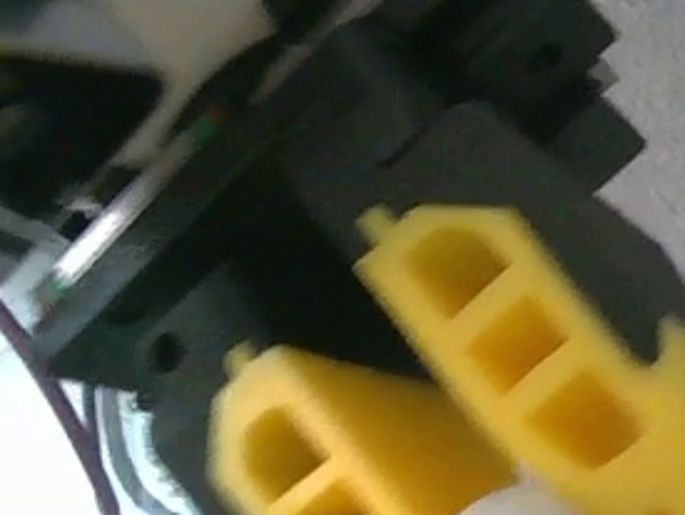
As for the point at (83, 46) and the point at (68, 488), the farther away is the point at (68, 488).
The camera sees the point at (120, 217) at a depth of 15 centimeters.
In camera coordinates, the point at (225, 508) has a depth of 13 centimeters.
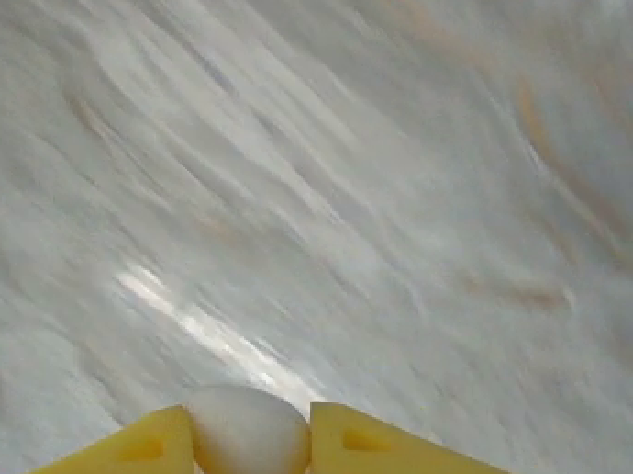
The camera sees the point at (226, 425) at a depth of 9 centimeters.
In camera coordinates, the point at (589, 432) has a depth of 17 centimeters.
